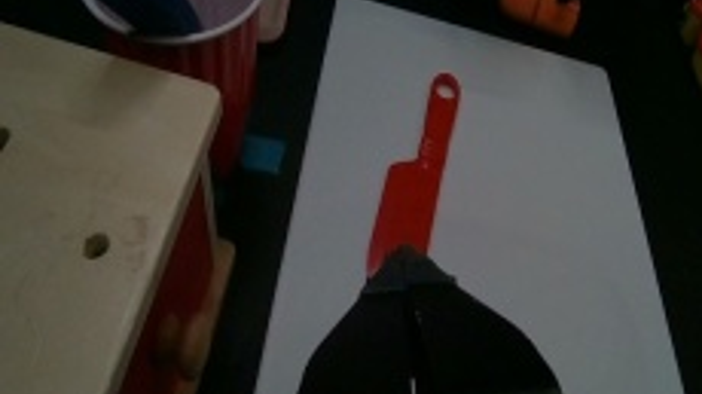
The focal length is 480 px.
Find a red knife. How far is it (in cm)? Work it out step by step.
Pixel: (407, 206)
Edge pixels: (389, 171), (437, 181)
Size in the image = sqrt((437 - 389)^2 + (181 - 171)^2) = 49 px
Actual size ≈ 3.6 cm
Distance = focal length * actual size / size in the image = 480 * 3.6 / 49 = 35.3 cm
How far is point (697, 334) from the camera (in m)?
0.353
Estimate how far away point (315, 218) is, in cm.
33.1
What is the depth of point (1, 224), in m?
0.168
